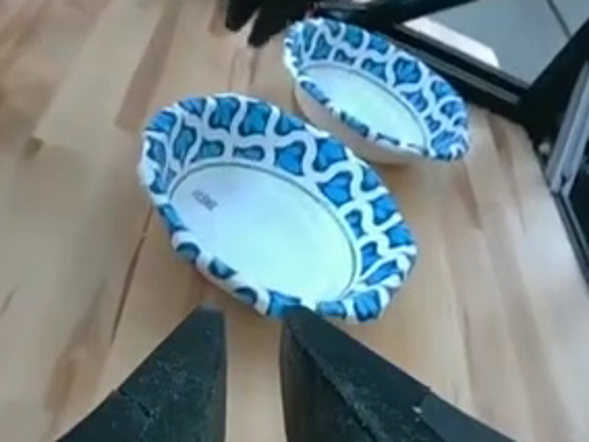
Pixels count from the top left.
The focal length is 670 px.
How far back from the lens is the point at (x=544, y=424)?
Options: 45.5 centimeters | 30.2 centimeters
45.5 centimeters
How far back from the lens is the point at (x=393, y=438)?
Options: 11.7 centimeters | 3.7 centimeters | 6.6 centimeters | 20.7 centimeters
6.6 centimeters
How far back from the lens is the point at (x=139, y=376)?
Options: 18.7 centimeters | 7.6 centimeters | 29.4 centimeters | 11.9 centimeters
7.6 centimeters
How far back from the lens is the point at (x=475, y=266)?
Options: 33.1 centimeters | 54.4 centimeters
54.4 centimeters
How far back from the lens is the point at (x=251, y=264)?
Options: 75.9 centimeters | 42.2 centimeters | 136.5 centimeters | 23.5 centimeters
42.2 centimeters
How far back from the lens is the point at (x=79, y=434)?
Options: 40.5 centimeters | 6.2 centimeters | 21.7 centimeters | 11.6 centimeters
6.2 centimeters
